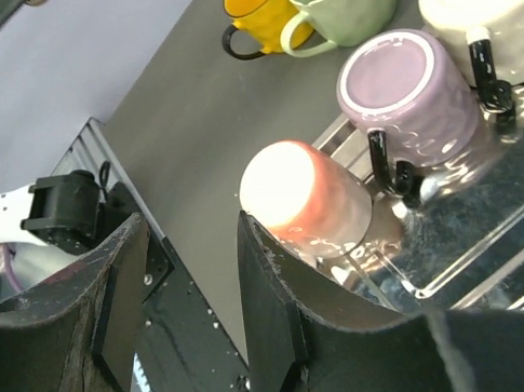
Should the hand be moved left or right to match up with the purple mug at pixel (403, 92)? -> I'm going with right.
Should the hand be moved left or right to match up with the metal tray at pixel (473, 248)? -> I'm going with right.
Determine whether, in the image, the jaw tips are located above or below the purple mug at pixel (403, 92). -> In the image, the jaw tips are below the purple mug at pixel (403, 92).
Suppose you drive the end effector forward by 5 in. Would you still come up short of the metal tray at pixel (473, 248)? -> No.
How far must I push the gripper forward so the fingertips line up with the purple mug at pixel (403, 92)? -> The purple mug at pixel (403, 92) is 0.155 m ahead.
